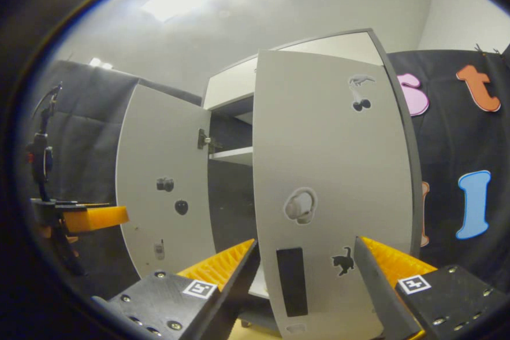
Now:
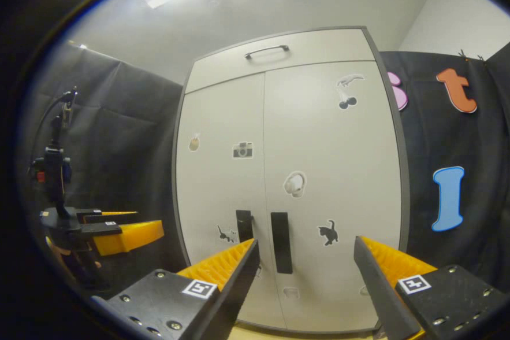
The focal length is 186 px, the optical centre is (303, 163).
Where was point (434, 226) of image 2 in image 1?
[458, 234]
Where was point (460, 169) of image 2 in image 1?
[486, 173]
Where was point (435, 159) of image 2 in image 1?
[460, 164]
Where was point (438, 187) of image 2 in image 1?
[464, 193]
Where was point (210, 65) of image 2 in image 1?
[224, 79]
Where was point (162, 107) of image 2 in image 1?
hidden
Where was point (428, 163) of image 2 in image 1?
[453, 168]
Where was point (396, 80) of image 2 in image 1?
[415, 81]
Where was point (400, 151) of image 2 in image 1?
[413, 160]
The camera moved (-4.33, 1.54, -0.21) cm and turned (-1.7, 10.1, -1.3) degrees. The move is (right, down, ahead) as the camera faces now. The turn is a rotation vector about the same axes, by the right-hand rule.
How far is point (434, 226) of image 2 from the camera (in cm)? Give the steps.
Match in image 1: (458, 234)
Lens distortion: too large to triangulate
Depth by eye: about 61.4 cm
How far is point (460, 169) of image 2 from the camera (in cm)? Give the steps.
Match in image 1: (486, 173)
Lens distortion: too large to triangulate
Depth by eye: about 58.3 cm
